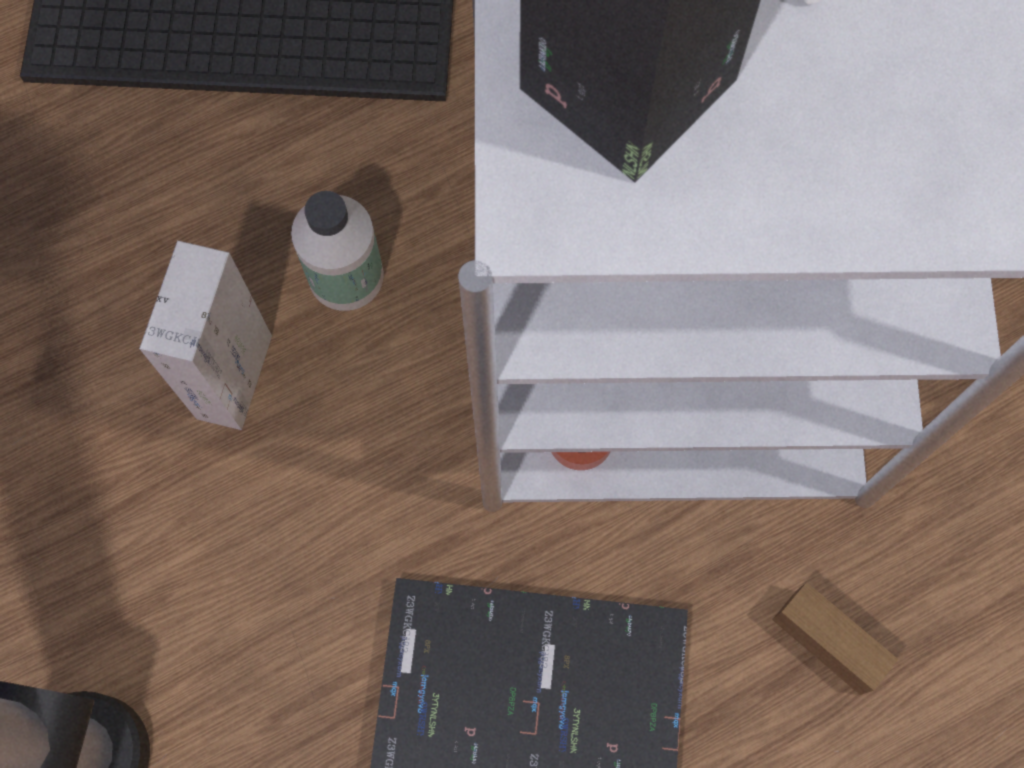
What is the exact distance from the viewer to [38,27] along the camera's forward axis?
1132mm

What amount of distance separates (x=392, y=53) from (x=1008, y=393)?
22.52 inches

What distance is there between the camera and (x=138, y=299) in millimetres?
1075

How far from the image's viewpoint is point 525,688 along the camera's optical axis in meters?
0.962

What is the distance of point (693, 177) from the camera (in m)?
0.606

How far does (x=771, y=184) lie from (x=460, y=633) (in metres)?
0.484

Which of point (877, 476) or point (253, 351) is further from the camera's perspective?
point (253, 351)

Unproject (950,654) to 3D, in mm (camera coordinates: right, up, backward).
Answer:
(323, -199, -988)

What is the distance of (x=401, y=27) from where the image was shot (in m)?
1.131

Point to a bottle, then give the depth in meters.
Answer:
[338,251], 0.981 meters

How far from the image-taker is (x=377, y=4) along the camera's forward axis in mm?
1138

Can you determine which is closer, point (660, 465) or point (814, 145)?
point (814, 145)

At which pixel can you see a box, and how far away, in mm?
[207,335], 901 mm

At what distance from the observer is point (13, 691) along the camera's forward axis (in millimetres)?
818

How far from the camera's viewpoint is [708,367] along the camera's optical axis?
28.92 inches

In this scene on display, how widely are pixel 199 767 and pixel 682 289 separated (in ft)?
1.665

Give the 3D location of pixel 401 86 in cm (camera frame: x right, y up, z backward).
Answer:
(-9.2, 24.8, -111.7)

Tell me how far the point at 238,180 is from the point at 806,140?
0.615m

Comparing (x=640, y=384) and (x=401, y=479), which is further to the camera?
(x=401, y=479)
